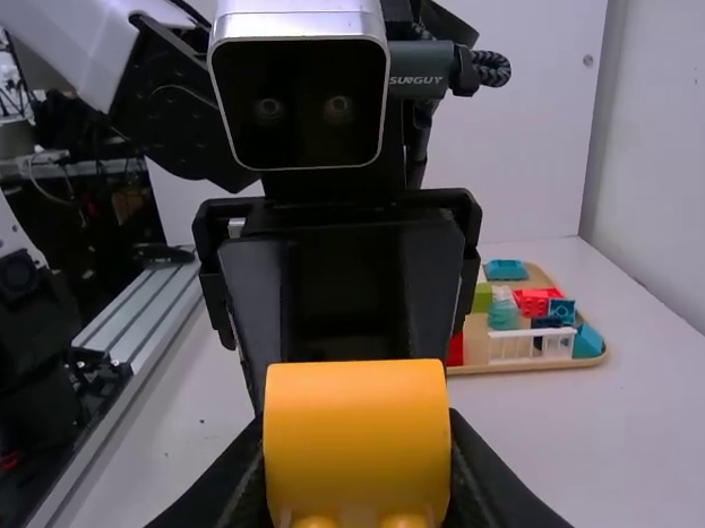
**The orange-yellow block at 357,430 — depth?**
Measured from the camera, the orange-yellow block at 357,430 is 7.6 cm away.

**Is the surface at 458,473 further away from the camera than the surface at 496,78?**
Nope

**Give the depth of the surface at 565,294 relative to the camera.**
From the viewpoint of this photo, the surface at 565,294 is 63.8 cm away.

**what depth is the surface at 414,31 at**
The surface at 414,31 has a depth from the camera of 11.2 cm.

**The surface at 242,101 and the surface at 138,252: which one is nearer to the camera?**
Between the surface at 242,101 and the surface at 138,252, the lens is nearest to the surface at 242,101.

